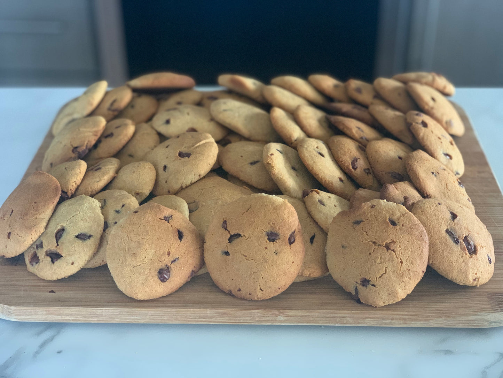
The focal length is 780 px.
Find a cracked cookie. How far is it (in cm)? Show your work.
Pixel: (377, 252)
Edge pixels: (355, 208), (400, 299)
Span in the image = √((400 − 355)² + (299 − 208)²) = 102 px
True span ≈ 6.8 cm
Distance from the camera = focal length × true span / span in the image = 780 × 6.8 / 102 = 52.0 cm
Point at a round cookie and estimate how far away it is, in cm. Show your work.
Pixel: (254, 247)
Edge pixels: (236, 296), (273, 196)
Span in the image = √((273 − 236)² + (296 − 196)²) = 107 px
True span ≈ 7.1 cm
Distance from the camera = focal length × true span / span in the image = 780 × 7.1 / 107 = 51.8 cm
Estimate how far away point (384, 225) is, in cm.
52.6
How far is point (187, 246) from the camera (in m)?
0.533
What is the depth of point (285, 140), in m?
0.642
